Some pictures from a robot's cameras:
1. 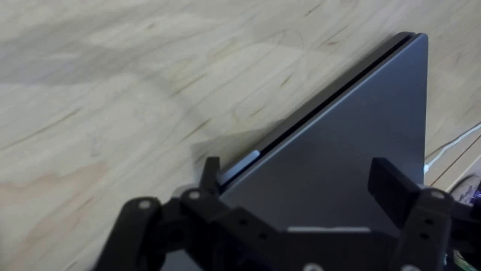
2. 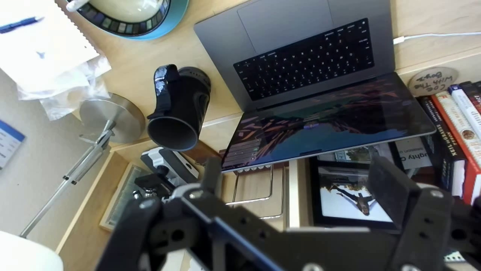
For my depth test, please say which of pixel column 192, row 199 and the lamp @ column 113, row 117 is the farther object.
lamp @ column 113, row 117
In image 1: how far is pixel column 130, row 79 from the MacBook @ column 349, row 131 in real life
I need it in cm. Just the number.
15.9
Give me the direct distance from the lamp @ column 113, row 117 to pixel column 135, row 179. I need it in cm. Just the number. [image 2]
20.3
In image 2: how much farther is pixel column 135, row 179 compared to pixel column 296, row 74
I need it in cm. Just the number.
20.5
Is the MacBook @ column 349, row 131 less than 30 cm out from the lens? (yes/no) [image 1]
yes
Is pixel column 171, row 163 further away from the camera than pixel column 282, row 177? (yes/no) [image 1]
no
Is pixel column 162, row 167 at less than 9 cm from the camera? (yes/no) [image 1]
no
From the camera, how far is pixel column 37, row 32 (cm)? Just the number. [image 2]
58.5
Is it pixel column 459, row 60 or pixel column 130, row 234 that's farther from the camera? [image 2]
pixel column 459, row 60
